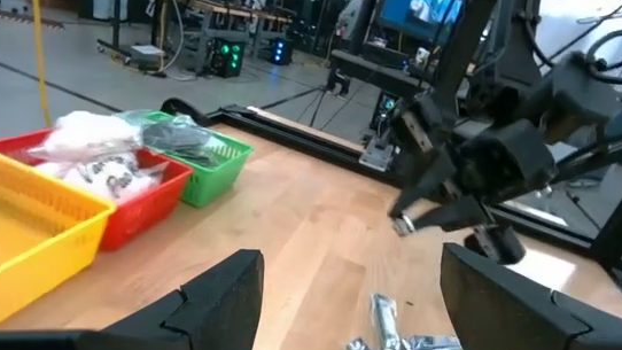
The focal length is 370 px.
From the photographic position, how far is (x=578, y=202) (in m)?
3.514

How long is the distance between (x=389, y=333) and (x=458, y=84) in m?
0.433

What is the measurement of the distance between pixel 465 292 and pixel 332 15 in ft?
19.207

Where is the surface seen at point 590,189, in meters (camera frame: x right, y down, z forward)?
(2.683, 0.143, 3.495)

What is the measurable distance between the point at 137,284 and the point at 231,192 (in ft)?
0.668

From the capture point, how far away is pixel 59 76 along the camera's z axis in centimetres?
324.3

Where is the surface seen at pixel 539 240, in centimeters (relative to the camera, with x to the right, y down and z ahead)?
(39.3, 11.2, 62.4)

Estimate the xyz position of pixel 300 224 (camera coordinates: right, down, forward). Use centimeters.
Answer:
(-1.4, 6.2, 46.5)

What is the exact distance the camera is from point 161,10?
4.350 metres

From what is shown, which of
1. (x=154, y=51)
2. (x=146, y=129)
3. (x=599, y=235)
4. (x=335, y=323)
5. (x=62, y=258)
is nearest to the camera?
(x=62, y=258)

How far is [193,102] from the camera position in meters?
3.468

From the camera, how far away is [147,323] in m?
0.061

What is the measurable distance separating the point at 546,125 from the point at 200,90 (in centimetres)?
388.9

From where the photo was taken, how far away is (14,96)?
104.07 inches

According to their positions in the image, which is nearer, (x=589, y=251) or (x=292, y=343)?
(x=292, y=343)

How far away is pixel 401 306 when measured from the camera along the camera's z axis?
0.369 m

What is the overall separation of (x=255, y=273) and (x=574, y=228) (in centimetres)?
77.9

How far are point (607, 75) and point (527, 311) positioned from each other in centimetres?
37.4

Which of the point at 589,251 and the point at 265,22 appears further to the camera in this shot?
the point at 265,22

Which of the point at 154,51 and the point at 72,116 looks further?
the point at 154,51

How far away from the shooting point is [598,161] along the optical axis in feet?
1.882

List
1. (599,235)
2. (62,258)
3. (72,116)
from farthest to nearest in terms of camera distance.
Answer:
(599,235), (72,116), (62,258)

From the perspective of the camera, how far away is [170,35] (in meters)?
4.555
